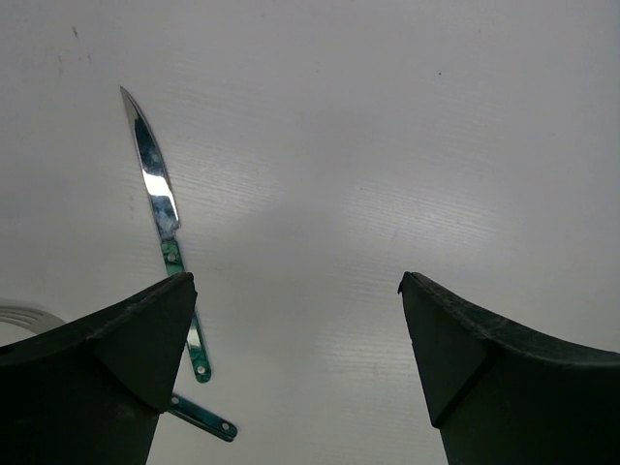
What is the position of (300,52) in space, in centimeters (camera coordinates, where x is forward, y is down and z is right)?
(30.1, -14.8, -1.0)

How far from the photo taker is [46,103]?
0.908 ft

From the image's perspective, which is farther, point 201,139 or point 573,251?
point 573,251

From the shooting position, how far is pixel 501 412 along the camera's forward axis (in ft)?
0.24

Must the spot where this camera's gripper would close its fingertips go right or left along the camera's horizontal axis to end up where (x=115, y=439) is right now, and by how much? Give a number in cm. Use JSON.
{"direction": "left", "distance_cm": 4.1}

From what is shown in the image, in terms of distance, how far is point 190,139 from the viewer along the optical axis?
29.3 cm

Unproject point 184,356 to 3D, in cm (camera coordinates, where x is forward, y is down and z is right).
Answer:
(30.3, 9.5, -10.3)

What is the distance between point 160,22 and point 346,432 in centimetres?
36.5

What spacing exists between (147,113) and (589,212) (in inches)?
15.50

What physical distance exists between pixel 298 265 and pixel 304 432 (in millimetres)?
144

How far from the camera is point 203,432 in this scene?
309 millimetres

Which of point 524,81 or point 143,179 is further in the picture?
point 524,81

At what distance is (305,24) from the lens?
300 mm

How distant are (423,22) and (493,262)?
0.702ft

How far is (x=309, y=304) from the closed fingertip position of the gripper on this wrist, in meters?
0.17

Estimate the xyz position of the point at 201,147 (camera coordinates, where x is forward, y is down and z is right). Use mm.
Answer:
(295, -70, -87)

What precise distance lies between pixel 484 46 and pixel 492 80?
29 mm

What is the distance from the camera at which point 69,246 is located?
285mm

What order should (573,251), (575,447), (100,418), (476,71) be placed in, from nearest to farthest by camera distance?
(575,447) < (100,418) < (476,71) < (573,251)

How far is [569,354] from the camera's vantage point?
66mm

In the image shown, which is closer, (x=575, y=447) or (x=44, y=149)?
(x=575, y=447)

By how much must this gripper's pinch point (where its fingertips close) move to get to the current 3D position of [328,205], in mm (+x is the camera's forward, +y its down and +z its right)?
(163, -43, 19)

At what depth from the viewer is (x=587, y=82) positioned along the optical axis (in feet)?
1.11

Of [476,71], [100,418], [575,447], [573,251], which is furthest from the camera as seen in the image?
[573,251]

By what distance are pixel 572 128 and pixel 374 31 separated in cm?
19.9

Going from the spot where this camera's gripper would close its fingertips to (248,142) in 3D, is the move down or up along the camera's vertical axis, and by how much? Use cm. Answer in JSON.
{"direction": "up", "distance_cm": 9.1}

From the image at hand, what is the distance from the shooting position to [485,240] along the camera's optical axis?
0.33m
